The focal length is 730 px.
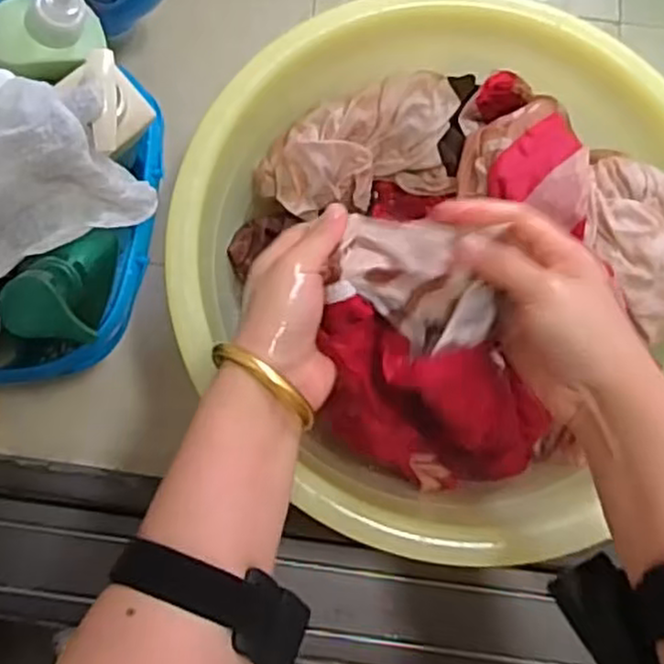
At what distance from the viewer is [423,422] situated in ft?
1.737

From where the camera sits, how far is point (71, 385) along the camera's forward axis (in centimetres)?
62.2

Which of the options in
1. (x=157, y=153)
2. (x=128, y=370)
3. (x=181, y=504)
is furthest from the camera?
(x=128, y=370)

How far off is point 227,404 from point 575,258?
0.673 feet

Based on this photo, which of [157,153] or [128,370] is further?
[128,370]

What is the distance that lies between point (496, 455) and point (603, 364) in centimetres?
14.1

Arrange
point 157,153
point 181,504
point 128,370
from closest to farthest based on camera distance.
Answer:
point 181,504 < point 157,153 < point 128,370

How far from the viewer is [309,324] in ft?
1.278

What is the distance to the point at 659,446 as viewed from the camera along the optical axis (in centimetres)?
36.3

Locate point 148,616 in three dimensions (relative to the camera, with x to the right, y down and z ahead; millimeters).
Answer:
(-78, 115, 317)

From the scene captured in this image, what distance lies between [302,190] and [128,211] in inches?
6.05

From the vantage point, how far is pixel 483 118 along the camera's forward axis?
570 mm

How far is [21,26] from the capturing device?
445mm

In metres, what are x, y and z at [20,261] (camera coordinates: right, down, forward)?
(-0.187, -0.043, 0.419)

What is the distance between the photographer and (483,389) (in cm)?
45.0

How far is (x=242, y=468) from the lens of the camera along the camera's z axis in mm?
352

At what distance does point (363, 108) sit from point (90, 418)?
343 mm

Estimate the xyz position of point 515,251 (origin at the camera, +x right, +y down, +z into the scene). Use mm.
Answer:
(100, -48, 415)

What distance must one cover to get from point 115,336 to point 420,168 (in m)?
0.269

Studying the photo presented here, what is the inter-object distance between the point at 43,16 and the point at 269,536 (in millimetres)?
341

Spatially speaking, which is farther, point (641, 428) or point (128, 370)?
point (128, 370)

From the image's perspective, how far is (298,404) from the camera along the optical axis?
0.377 meters

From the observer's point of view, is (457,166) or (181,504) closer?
(181,504)
